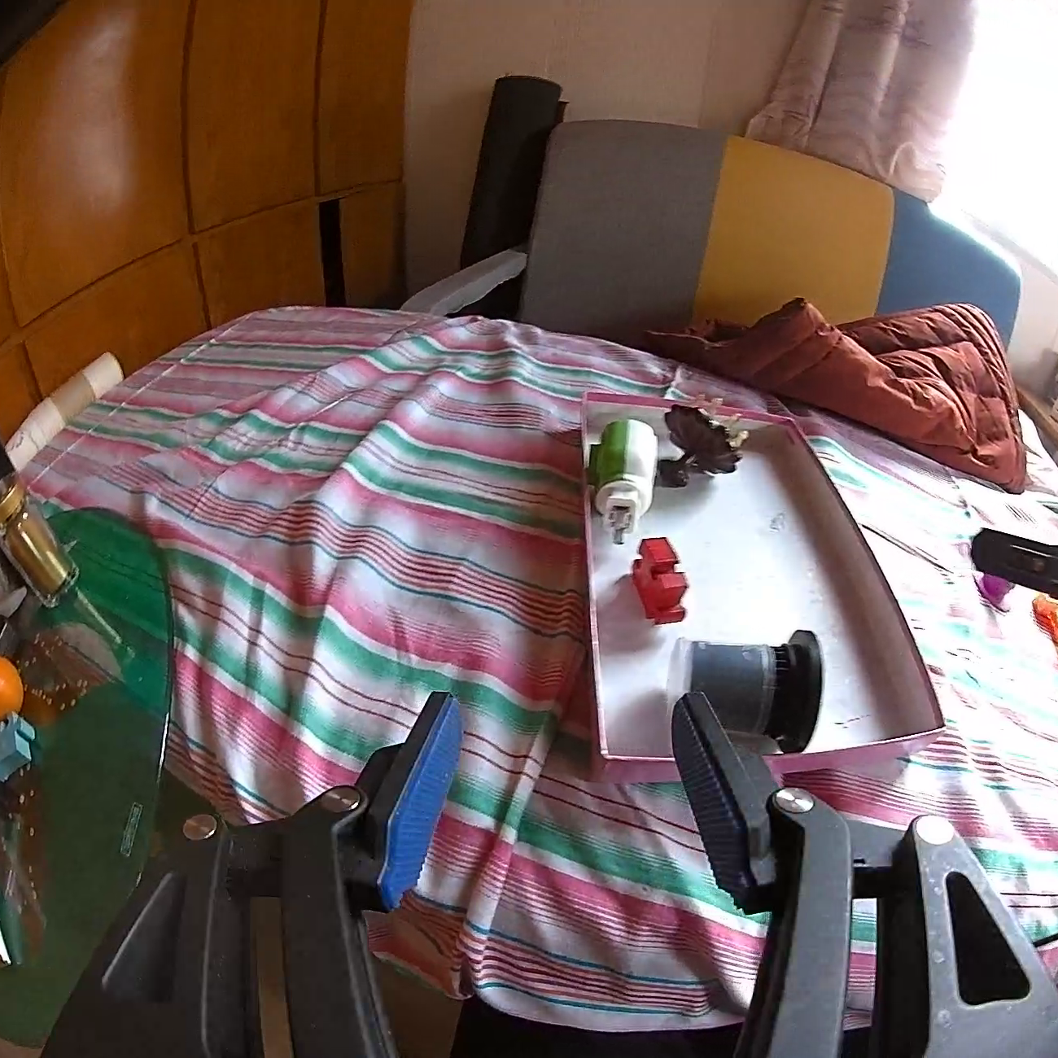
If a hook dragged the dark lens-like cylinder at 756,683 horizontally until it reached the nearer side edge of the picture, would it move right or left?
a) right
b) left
a)
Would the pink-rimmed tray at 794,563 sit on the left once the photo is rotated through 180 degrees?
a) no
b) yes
b)
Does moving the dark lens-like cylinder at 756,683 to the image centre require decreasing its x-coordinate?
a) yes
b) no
a)
